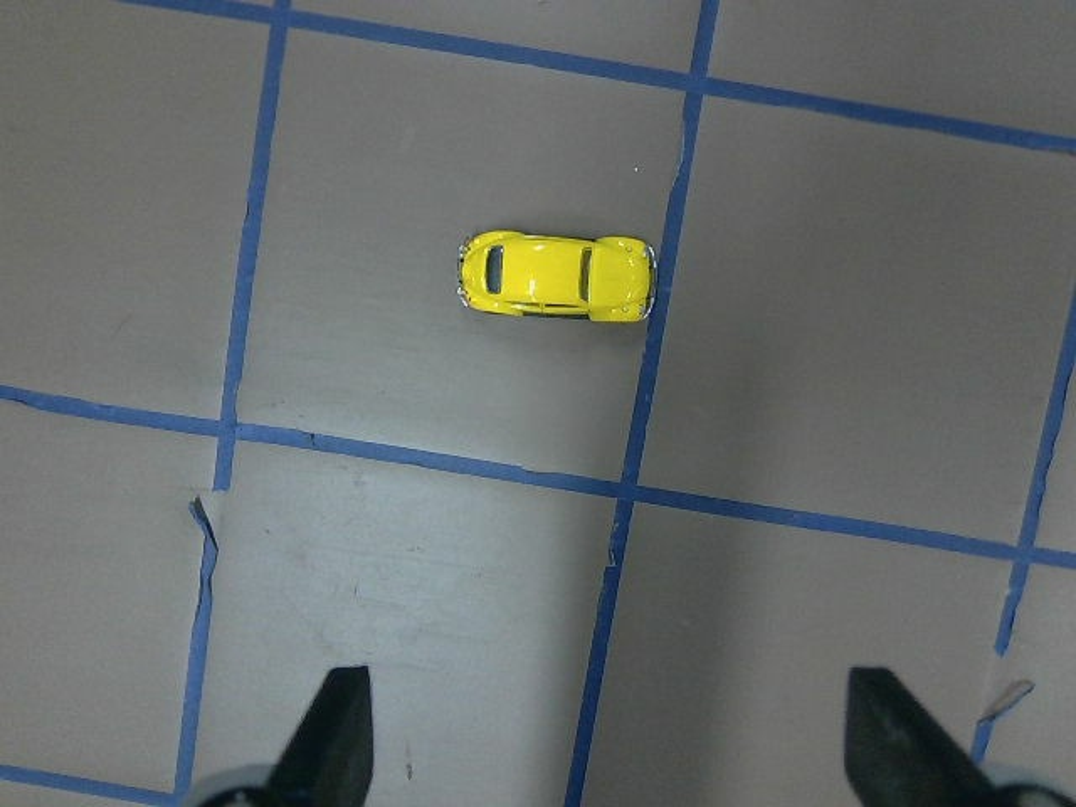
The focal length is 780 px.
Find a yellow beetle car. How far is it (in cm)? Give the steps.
Pixel: (513, 273)
Endpoints: (460, 270), (654, 281)
Size in the image = sqrt((654 - 460)^2 + (281 - 270)^2) = 194 px
True size: about 11.0 cm
Distance from the camera = focal length * true size / size in the image = 780 * 11.0 / 194 = 44.2 cm
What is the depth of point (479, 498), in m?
0.469
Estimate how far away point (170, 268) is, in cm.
45.8
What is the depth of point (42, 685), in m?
0.481
